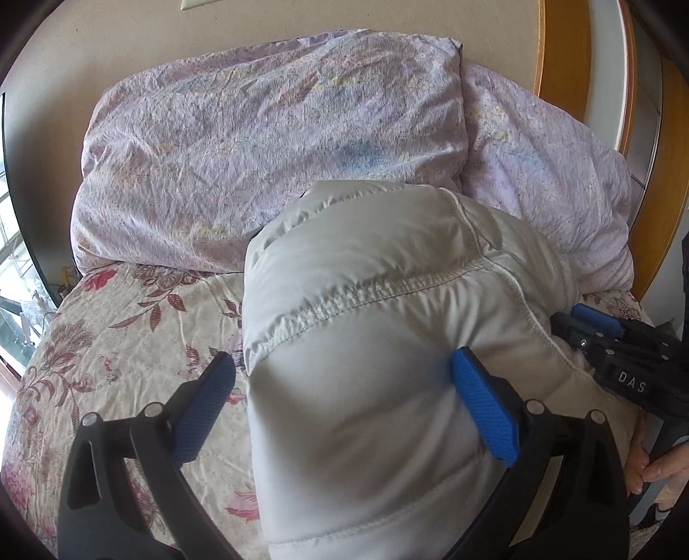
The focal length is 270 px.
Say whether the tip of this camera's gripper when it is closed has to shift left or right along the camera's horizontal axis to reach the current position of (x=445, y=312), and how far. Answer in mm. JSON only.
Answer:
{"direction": "right", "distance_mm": 50}

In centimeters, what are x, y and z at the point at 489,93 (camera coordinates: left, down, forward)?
(-21.3, -27.3, 26.7)

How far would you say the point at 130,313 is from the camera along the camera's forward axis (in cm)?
24.1

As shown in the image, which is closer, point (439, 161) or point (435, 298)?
point (435, 298)

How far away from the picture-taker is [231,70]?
24.2cm

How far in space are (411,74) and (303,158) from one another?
0.610ft

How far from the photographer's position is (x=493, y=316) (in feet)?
0.392

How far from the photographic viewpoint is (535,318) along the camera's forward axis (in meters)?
0.123

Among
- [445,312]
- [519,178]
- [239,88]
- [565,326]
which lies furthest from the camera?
[519,178]

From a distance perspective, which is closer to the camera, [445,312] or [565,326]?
[445,312]

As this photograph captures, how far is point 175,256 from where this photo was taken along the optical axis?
284 millimetres

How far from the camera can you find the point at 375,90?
0.825ft

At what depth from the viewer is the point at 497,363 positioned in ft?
0.354

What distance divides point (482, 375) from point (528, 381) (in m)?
0.042

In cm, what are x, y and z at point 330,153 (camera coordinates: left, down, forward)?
(1.4, -14.5, 27.4)

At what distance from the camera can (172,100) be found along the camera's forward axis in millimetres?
235

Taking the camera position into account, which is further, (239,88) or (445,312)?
(239,88)

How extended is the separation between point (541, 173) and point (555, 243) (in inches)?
4.57

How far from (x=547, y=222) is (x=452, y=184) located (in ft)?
0.563

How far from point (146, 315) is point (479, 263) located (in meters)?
0.330

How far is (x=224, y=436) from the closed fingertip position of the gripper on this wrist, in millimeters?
131

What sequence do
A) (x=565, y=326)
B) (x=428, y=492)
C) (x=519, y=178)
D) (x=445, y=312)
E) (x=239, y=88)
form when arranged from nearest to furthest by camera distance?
1. (x=428, y=492)
2. (x=445, y=312)
3. (x=565, y=326)
4. (x=239, y=88)
5. (x=519, y=178)

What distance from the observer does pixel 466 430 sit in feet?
0.287

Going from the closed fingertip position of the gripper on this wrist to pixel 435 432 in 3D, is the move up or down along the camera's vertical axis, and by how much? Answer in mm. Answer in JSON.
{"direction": "down", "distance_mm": 25}

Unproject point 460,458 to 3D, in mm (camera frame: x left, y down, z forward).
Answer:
(-46, 70, 80)

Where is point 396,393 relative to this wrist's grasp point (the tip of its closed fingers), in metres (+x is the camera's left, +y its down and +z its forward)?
(-0.021, 0.009, -0.036)
